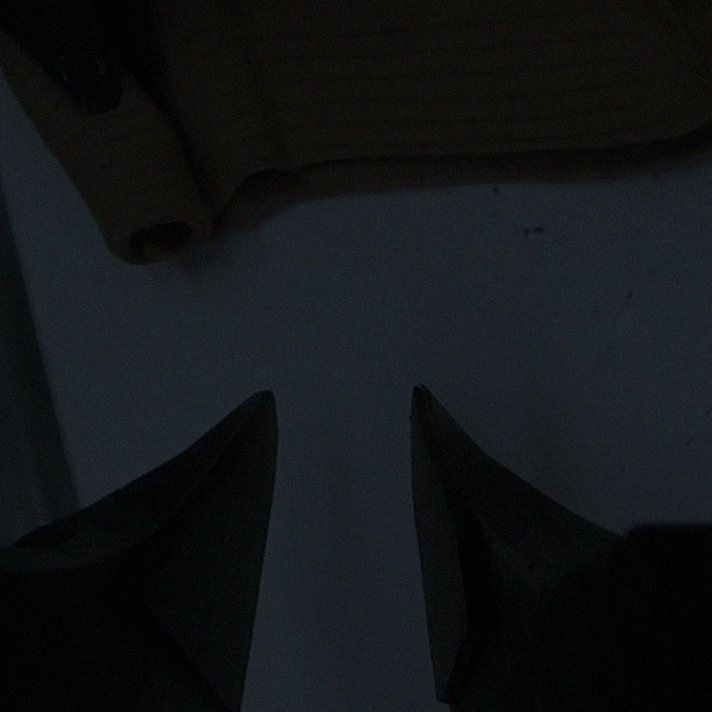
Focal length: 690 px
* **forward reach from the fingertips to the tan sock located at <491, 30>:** 96 mm
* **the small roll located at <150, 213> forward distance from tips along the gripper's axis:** 65 mm
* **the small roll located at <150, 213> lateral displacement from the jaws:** 55 mm left
